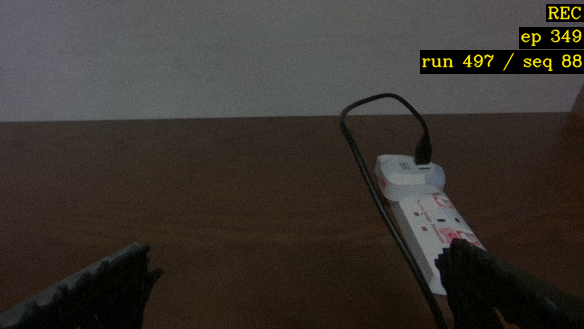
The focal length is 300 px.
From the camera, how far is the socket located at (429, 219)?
31.3 cm
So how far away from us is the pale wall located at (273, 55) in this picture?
55.7 cm
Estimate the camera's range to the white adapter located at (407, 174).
33.6 cm
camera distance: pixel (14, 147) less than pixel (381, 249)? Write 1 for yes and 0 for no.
0
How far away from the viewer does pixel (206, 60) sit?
56.3 cm
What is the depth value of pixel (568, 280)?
27.8 cm
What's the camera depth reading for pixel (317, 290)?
27.0 cm
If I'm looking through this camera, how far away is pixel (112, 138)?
56.9 cm
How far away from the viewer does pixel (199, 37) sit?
54.1 cm
